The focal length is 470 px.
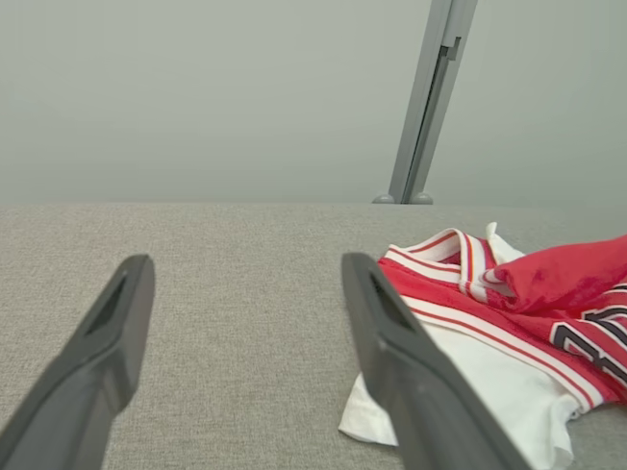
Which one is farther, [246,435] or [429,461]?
[246,435]

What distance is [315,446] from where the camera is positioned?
249 millimetres

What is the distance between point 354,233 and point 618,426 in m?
0.243

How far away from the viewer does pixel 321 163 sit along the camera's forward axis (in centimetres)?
79.4

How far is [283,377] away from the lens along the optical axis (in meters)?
0.285

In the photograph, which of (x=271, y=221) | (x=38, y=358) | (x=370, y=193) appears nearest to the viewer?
(x=38, y=358)

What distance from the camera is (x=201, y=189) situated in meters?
0.778

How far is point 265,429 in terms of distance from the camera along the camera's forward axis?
0.833 feet

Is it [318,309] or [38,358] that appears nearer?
[38,358]

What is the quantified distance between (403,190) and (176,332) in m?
0.625

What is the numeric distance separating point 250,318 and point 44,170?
567mm

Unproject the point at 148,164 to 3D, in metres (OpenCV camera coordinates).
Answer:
(-0.266, -0.113, 0.740)

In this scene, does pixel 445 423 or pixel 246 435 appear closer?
pixel 445 423

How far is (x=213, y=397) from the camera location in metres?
0.265

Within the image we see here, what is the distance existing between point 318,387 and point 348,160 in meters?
0.564

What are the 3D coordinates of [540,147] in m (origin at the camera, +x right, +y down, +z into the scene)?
(0.390, -0.151, 0.857)

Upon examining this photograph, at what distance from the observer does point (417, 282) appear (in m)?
0.345

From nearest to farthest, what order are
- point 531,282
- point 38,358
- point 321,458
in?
point 321,458, point 38,358, point 531,282

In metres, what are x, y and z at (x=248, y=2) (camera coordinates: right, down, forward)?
(-0.090, -0.323, 0.646)

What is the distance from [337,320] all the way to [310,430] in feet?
0.299

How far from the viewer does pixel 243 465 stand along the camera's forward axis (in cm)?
23.5

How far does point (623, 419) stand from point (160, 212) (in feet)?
1.284

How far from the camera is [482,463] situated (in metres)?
0.063
